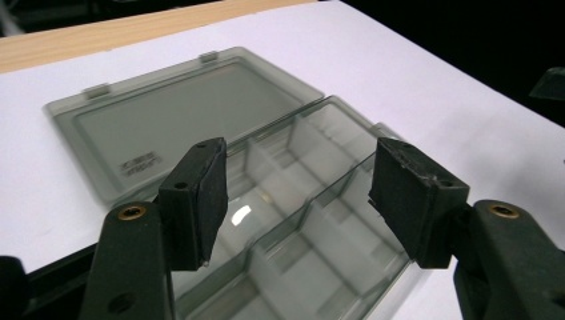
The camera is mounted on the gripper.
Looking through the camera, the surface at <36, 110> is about 24.1 cm away.
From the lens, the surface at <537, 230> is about 6.4 cm away.
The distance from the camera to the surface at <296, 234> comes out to 20.8 cm.
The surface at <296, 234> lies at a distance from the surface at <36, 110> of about 24.0 cm.
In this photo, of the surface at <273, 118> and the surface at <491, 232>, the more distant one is the surface at <273, 118>.
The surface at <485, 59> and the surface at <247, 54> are 42.0 cm apart.
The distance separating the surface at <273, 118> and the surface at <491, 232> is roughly 22.5 cm.
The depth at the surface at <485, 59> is 48.5 cm.
